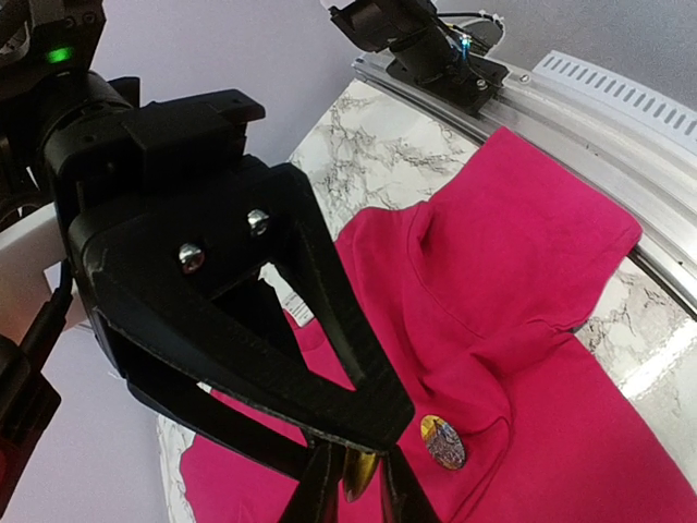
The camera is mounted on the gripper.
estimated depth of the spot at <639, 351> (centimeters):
17.5
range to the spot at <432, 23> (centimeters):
30.7
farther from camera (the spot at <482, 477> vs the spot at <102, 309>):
spot at <482, 477>
